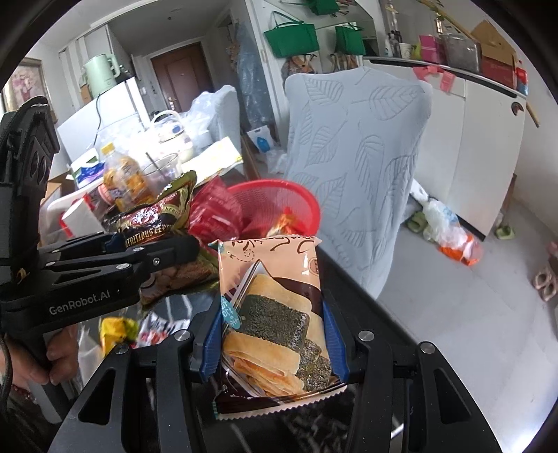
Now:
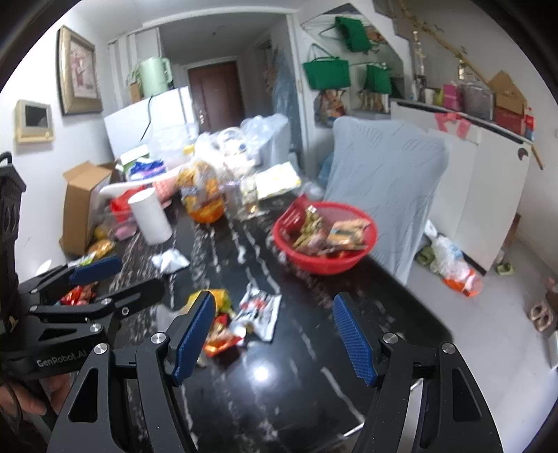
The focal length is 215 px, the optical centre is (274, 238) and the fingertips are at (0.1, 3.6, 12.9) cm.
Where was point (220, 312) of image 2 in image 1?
[129, 341]
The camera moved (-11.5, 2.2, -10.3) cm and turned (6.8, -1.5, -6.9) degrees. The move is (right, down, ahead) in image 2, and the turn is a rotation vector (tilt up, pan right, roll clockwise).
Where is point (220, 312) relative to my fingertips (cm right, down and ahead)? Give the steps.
Match in image 1: (129, 341)
Lens distortion: too large to triangulate
Depth by eye: about 29.8 cm
Right of the camera: about -8.0 cm
Down from the camera: about 10.9 cm
From the fingertips = (right, down, depth) - fingertips = (-8.0, 10.9, 29.8) - (0.1, 3.6, 12.9) = (-8.1, 7.3, 16.9) cm
If I closed now, would that point be between the fingertips? no
